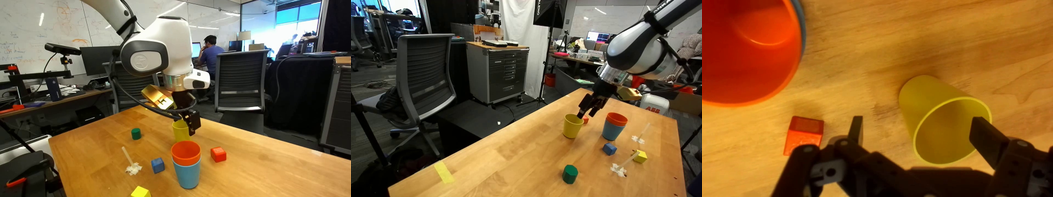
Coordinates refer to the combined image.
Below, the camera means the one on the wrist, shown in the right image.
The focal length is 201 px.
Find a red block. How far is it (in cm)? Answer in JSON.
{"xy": [803, 135], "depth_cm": 21.9}
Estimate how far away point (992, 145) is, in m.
0.131
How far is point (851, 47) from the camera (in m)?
0.213
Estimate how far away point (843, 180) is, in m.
0.115
